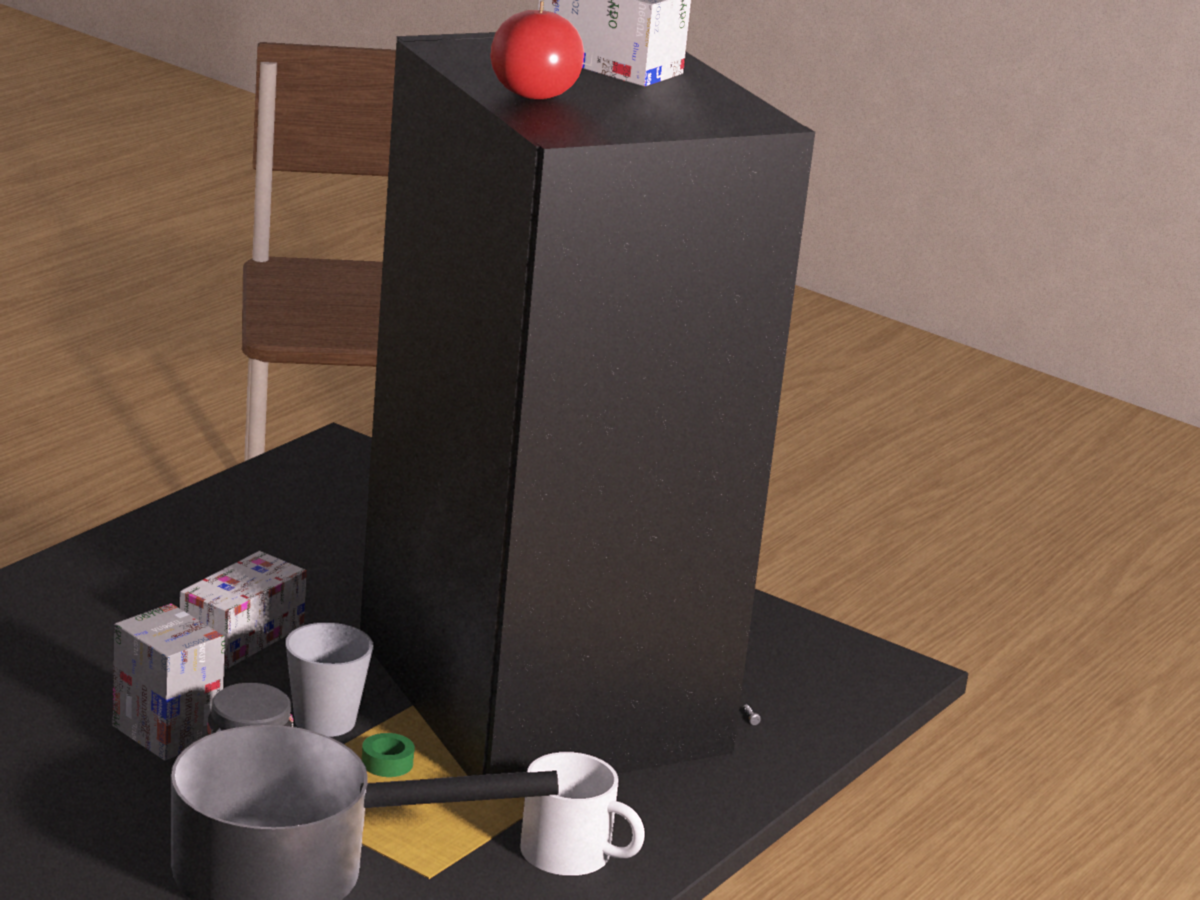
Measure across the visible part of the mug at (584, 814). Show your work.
Physical size ~ 10.9 cm
Edge pixels: (579, 874), (589, 756)
Apparent size = sqrt((589 - 579)**2 + (874 - 756)**2) = 118 px
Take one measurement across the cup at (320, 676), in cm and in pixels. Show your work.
Physical size ~ 7.2 cm
Edge pixels: (289, 669), (362, 686)
Apparent size = sqrt((362 - 289)**2 + (686 - 669)**2) = 75 px
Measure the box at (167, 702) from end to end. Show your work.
Physical size ~ 14.8 cm
Edge pixels: (166, 759), (170, 604)
Apparent size = sqrt((170 - 166)**2 + (759 - 604)**2) = 155 px
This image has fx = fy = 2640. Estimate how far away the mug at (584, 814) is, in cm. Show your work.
Distance from the camera = focal length * physical size / apparent size = 2640 * 10.9 / 118 = 243.9 cm
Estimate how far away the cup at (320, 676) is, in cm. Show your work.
Distance from the camera = focal length * physical size / apparent size = 2640 * 7.2 / 75 = 253.4 cm
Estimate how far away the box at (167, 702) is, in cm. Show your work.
Distance from the camera = focal length * physical size / apparent size = 2640 * 14.8 / 155 = 252.1 cm
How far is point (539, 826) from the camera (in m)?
2.363
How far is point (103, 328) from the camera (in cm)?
549.0
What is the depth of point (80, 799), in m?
2.412
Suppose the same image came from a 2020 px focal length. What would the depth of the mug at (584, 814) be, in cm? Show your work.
Distance from the camera = focal length * physical size / apparent size = 2020 * 10.9 / 118 = 186.6 cm
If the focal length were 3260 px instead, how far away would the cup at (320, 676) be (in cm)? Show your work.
Distance from the camera = focal length * physical size / apparent size = 3260 * 7.2 / 75 = 313.0 cm
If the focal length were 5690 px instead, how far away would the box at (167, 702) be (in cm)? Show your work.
Distance from the camera = focal length * physical size / apparent size = 5690 * 14.8 / 155 = 543.3 cm
